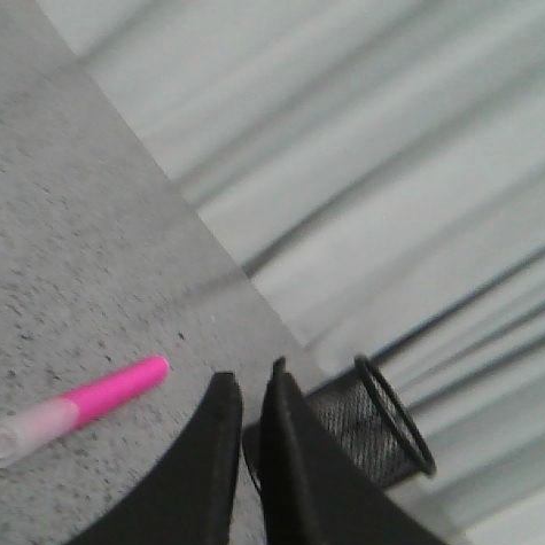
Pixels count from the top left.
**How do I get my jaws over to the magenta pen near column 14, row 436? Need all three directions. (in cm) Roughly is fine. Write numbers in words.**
left by nine centimetres, down by seven centimetres, forward by eight centimetres

